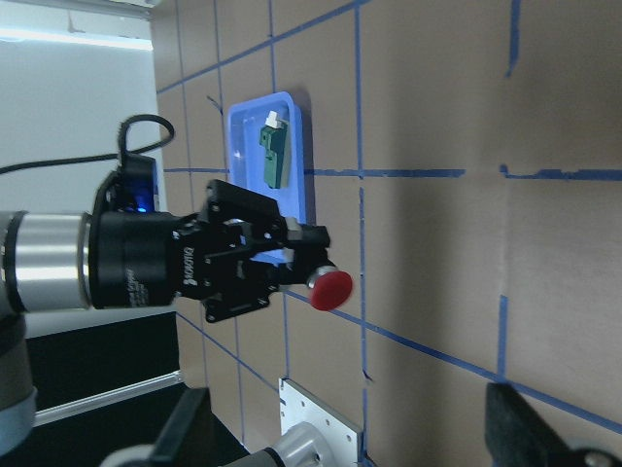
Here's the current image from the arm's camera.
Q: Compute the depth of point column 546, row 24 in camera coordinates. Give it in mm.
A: 437 millimeters.
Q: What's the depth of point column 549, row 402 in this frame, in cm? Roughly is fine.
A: 48 centimeters.
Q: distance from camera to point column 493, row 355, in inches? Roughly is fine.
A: 21 inches.
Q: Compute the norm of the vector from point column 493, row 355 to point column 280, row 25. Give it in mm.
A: 647 millimeters.
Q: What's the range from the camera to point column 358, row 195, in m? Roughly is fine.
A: 0.69 meters.
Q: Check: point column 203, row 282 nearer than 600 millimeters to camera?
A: Yes.
